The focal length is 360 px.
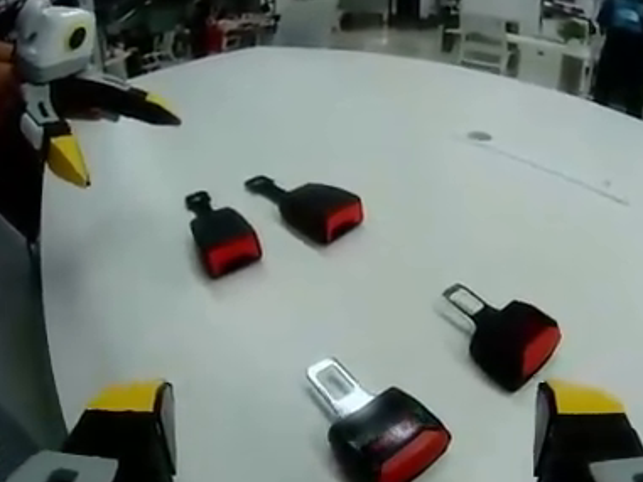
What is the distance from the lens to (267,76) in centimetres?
101.2

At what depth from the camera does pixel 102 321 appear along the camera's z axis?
25.8 cm

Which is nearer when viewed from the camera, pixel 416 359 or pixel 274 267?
pixel 416 359

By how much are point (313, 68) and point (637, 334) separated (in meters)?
1.13

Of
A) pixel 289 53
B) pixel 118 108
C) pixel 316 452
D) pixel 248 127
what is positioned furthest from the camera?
pixel 289 53

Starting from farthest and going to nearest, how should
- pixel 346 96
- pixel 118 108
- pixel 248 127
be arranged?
pixel 346 96, pixel 248 127, pixel 118 108

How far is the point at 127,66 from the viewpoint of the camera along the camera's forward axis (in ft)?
12.24

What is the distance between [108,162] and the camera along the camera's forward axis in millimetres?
557

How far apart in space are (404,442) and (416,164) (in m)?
0.38

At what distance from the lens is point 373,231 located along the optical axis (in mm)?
340

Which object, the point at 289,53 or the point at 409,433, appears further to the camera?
the point at 289,53

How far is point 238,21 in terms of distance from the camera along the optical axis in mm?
3836

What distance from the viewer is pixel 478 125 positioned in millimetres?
587

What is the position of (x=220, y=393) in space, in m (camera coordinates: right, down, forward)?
(-0.065, 0.097, 0.208)

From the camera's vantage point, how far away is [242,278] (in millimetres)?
296

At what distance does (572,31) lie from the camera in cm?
216.7

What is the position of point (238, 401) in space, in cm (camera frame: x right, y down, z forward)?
(-5.2, 10.0, 20.2)

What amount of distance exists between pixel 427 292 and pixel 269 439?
0.16 metres

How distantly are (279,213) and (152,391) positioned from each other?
0.31 m

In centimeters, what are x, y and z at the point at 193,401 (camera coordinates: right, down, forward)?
(-8.3, 10.3, 20.1)

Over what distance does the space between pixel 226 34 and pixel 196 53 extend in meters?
0.51

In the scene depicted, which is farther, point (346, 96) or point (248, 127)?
point (346, 96)
